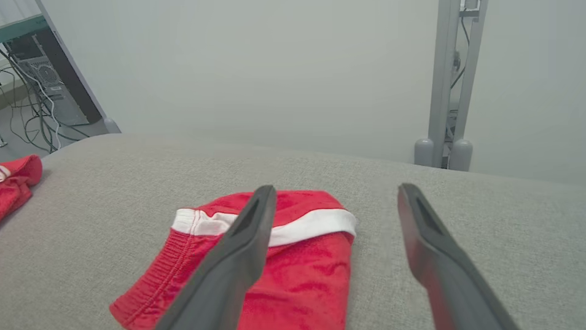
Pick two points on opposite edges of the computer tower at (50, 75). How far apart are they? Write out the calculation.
Physical size ≈ 39.0 cm
Endpoints: (26, 35), (79, 124)
Size in pixels = √((79 - 26)² + (124 - 35)²) = 104 px
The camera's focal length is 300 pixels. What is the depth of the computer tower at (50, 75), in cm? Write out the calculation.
Depth = focal length × physical size / size in pixels = 300 × 39.0 / 104 = 112.5 cm
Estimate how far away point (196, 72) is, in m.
0.708
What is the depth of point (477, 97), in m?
0.544
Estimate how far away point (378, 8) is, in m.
0.507
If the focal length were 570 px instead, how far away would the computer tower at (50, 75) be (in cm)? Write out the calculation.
Depth = focal length × physical size / size in pixels = 570 × 39.0 / 104 = 213.8 cm
